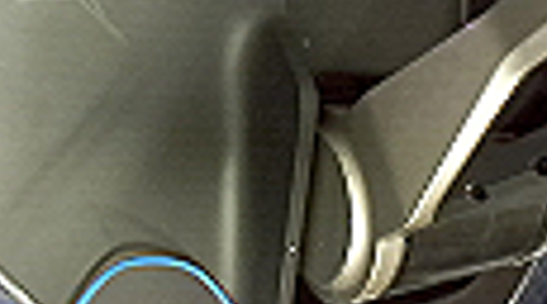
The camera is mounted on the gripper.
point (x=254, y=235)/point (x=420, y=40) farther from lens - point (x=420, y=40)
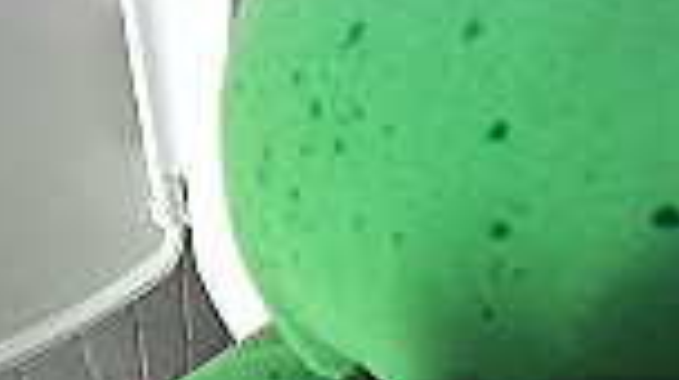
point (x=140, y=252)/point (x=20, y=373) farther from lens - point (x=20, y=373)
